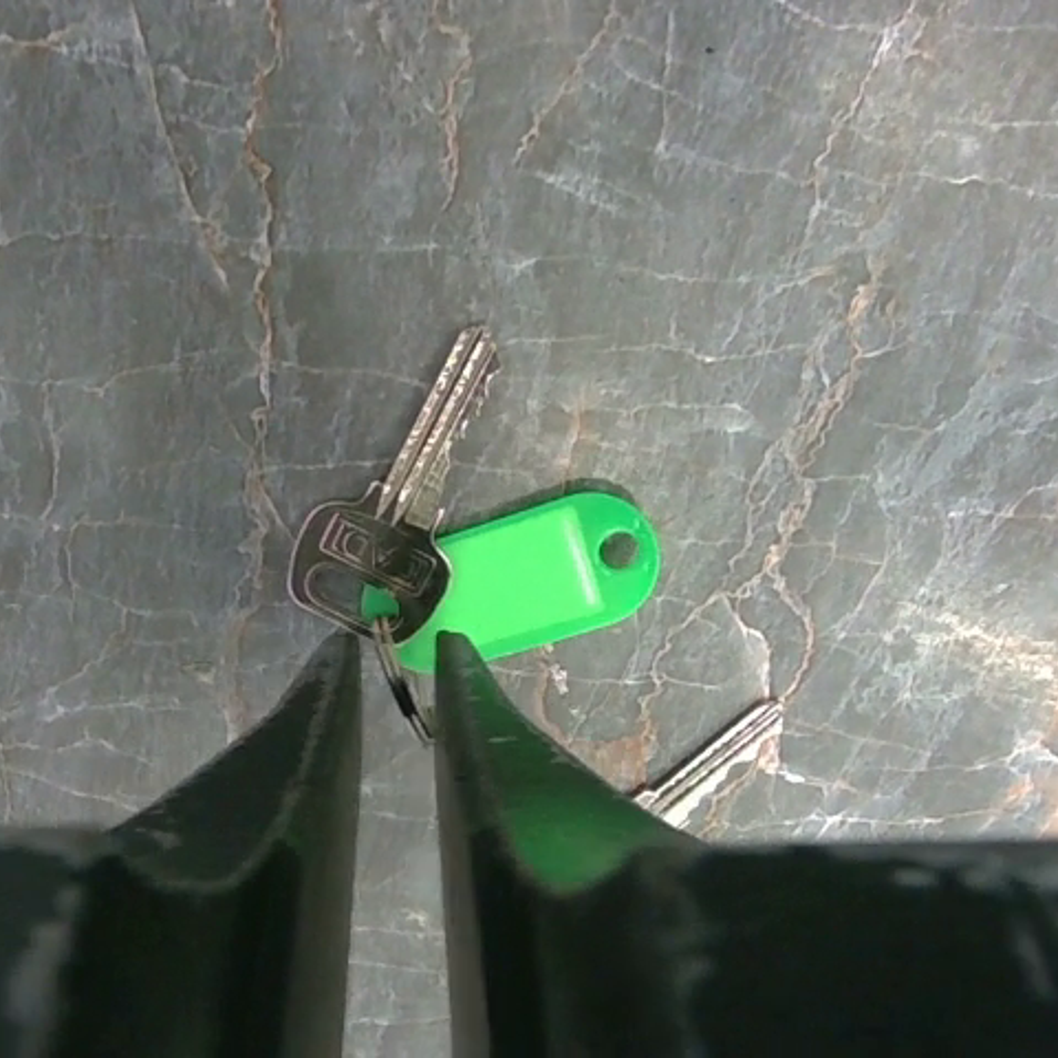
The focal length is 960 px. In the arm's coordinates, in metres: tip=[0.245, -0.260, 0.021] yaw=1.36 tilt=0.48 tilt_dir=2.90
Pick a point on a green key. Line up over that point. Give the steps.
Green key: pixel (558, 563)
Where the gripper would land: (394, 626)
Error right in the image ≈ 0.026 m
Error up in the image ≈ 0.012 m
Image right, in the arm's axes = (cos(yaw), sin(yaw)) = (cos(1.36), sin(1.36)) = (0.209, 0.978)
Image up, in the arm's axes = (-sin(yaw), cos(yaw)) = (-0.978, 0.209)
Move = error right · image right + error up · image up = 0.026 · (0.209, 0.978) + 0.012 · (-0.978, 0.209) = (-0.006, 0.028) m
Goal = tip + move = (0.245, -0.260) + (-0.006, 0.028) = (0.239, -0.232) m
Distance to move = √((-0.006)² + 0.028²) = 0.029 m
Lined up before moving (within 0.02 m)? 0.029 ≥ 0.02, so no
